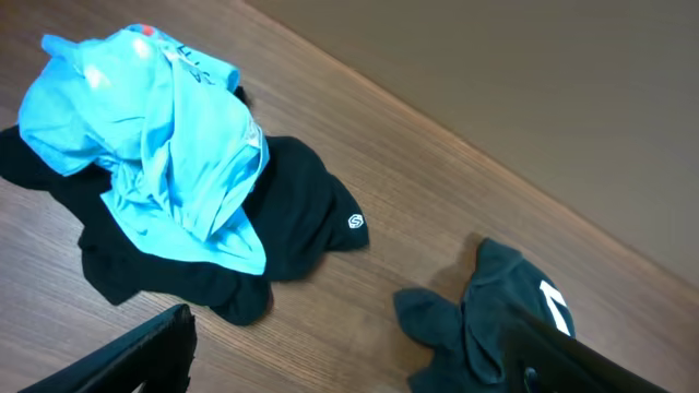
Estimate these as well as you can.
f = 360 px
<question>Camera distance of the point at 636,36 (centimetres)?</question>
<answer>28.3 centimetres</answer>
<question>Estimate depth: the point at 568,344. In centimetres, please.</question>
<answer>7.0 centimetres</answer>
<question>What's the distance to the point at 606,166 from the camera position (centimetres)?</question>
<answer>42.9 centimetres</answer>
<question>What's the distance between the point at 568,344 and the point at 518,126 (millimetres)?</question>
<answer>425 millimetres</answer>
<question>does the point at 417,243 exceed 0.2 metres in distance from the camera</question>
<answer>yes</answer>
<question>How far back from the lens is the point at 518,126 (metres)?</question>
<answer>0.442 metres</answer>
